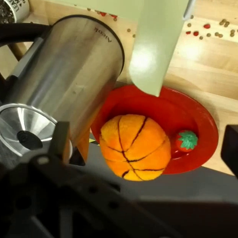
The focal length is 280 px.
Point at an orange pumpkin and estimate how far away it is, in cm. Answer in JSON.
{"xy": [135, 148], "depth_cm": 52.0}
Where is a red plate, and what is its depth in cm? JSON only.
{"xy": [194, 116], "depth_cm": 52.6}
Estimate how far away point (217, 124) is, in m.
0.536
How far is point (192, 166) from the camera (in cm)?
59.5
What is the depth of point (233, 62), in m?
0.452
